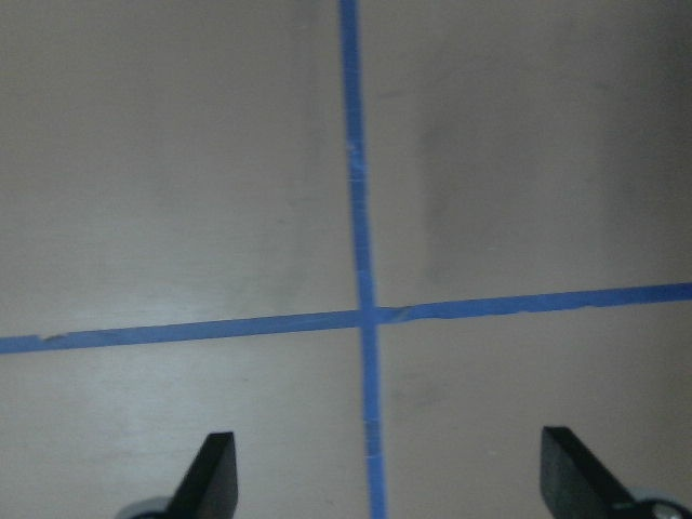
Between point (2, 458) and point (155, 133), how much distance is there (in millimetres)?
221

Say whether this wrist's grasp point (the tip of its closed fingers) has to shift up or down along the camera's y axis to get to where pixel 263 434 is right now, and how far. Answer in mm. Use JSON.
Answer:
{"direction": "down", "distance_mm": 46}

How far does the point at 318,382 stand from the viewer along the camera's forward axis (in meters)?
0.29

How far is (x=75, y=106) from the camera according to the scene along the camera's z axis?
27.3 cm

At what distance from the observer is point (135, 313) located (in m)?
0.29

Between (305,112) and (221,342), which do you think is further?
(221,342)

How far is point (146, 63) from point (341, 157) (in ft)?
0.38

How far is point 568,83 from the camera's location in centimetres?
26.7

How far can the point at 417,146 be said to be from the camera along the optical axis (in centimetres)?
27.3

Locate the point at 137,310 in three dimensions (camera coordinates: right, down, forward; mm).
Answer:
(-121, 30, 290)

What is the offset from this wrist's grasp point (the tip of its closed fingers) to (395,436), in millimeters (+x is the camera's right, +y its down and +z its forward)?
(16, 47, 138)

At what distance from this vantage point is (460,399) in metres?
0.29

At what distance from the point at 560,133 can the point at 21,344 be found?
12.96 inches

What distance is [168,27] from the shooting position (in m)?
0.27

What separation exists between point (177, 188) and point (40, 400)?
0.505 feet

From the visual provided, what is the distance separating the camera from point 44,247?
285 millimetres

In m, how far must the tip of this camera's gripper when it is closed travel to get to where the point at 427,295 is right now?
0.14

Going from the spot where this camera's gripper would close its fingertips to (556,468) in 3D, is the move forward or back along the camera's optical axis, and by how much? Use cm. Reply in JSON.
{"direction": "back", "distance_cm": 2.6}

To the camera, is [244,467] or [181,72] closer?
[181,72]

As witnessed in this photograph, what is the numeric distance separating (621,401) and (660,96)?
17.2cm

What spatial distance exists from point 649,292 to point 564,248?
55mm

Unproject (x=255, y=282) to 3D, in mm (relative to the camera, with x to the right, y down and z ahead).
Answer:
(-53, 13, 286)

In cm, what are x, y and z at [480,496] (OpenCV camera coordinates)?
(8.0, 14.3, 30.3)

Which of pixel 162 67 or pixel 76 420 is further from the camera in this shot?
pixel 76 420

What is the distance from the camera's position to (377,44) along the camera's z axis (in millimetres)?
266
